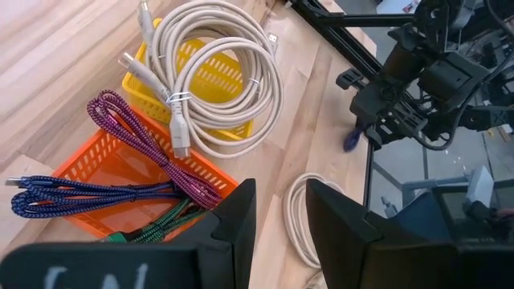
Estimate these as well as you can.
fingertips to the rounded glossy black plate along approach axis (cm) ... not in frame
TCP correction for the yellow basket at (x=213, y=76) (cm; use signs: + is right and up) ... (-7.7, 2.3)
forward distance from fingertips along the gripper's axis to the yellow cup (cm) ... yellow cup not visible
